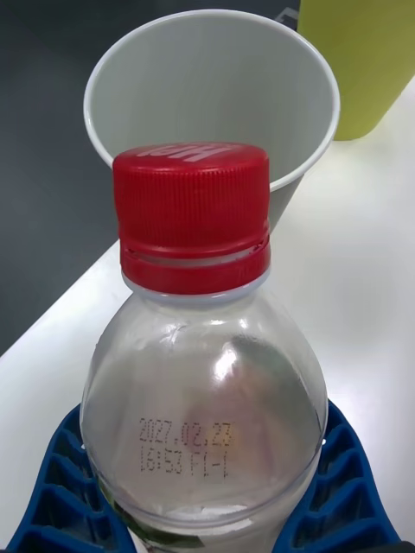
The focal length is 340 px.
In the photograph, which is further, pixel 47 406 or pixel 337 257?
pixel 337 257

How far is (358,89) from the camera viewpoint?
1.463 feet

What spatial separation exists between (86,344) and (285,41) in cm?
40.1

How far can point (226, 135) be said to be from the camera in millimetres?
435

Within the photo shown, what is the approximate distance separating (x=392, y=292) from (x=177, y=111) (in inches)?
14.16

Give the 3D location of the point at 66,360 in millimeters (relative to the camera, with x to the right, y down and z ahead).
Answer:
(-179, 105, 433)

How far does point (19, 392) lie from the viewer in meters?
0.421

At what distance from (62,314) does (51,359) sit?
0.191 ft

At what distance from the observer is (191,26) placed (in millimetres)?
319

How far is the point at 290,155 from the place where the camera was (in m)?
0.374

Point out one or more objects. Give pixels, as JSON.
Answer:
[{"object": "plastic bottle", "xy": [204, 363]}]

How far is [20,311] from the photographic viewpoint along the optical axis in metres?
0.469

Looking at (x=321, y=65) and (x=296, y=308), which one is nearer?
(x=321, y=65)

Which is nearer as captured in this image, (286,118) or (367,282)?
(286,118)

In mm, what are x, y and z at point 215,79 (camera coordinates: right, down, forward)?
(10, -217, 369)

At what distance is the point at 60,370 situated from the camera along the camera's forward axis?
0.429 m

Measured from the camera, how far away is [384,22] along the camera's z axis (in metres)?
0.356

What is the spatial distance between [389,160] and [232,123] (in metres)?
0.279
